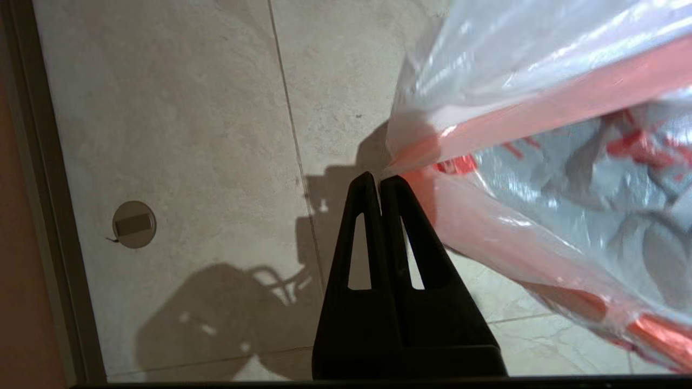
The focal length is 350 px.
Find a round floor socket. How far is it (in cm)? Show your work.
Pixel: (133, 223)
Endpoints: (134, 200), (134, 248)
Apparent size = 248 − 200 = 48 px
Real size ≈ 6.0 cm
Depth = focal length × real size ÷ apparent size = 350 × 6.0 ÷ 48 = 43.8 cm
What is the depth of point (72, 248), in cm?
43.2
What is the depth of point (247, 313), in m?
0.421
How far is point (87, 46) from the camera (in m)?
0.428
